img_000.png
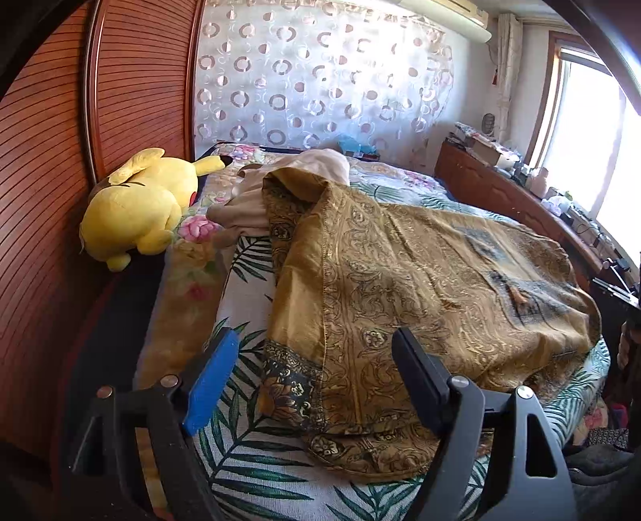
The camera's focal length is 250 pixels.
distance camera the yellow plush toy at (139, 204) roughly 39.3 cm
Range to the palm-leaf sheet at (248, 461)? roughly 10.8 cm
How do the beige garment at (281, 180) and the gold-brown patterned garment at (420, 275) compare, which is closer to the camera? the gold-brown patterned garment
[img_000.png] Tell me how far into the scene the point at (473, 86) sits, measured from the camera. roughly 145.4 cm
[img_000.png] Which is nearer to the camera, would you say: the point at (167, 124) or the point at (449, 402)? the point at (449, 402)
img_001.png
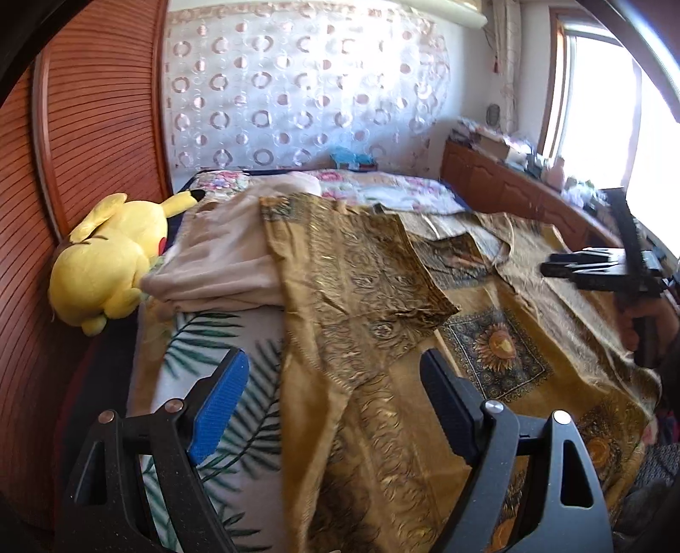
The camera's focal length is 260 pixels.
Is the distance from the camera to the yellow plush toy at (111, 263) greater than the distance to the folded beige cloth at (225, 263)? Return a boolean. true
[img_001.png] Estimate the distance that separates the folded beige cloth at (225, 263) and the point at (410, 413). roughly 19.4 cm
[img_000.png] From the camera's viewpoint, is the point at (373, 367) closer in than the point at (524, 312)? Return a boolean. true
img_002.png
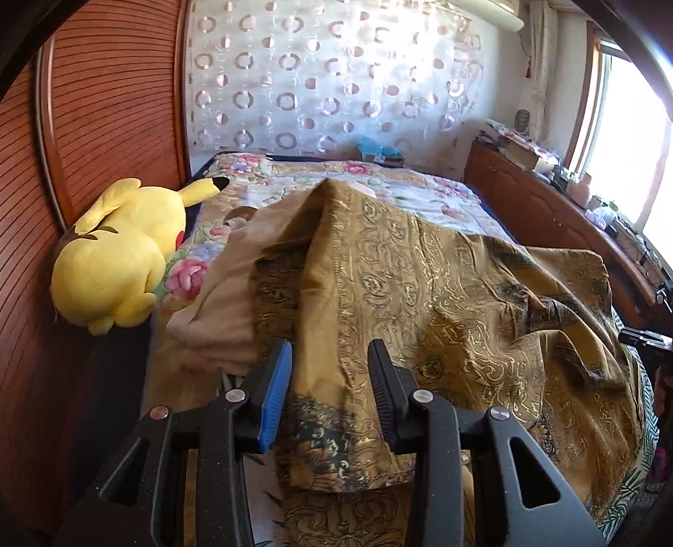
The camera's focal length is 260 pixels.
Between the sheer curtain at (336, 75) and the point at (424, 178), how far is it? roughly 97.5 cm
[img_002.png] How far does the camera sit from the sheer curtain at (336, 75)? roughly 142.4 cm
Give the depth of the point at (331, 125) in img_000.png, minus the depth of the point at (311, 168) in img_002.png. 60.5 cm
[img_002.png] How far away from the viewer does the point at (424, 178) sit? roughly 128.0 cm
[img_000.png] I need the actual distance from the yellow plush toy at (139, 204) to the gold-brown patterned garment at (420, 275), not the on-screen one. roughly 50.1 cm
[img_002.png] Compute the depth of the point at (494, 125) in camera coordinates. roughly 152.7 cm
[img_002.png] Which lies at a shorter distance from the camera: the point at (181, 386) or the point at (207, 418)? the point at (207, 418)
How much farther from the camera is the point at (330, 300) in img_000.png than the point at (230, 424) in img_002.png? 12.8 cm
